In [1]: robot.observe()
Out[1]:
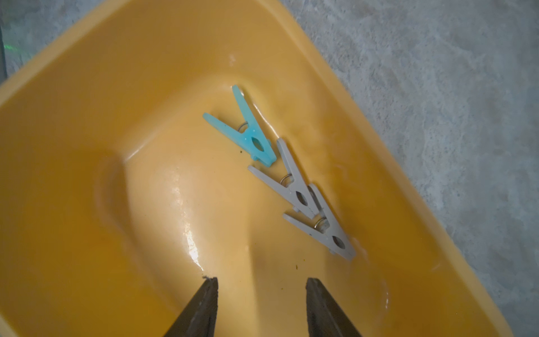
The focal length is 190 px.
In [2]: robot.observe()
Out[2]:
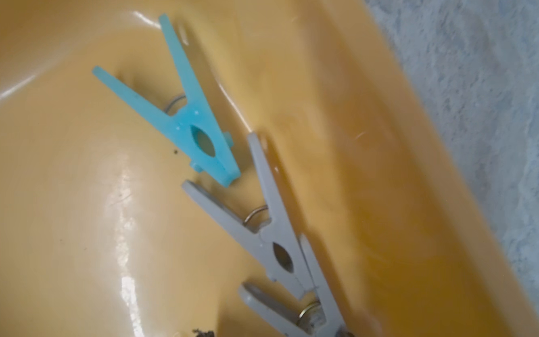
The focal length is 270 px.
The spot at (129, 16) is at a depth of 0.11 meters.
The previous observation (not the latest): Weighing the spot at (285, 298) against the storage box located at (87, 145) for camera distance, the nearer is the storage box located at (87, 145).
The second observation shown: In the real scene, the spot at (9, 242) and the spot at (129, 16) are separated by 0.09 meters, point to point.
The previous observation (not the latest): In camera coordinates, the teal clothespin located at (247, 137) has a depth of 0.13 meters.
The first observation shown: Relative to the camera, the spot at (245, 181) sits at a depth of 0.14 meters.
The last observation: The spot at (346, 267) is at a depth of 0.11 meters.
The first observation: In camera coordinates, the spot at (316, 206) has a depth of 0.14 meters.
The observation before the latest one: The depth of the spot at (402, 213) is 0.09 meters.
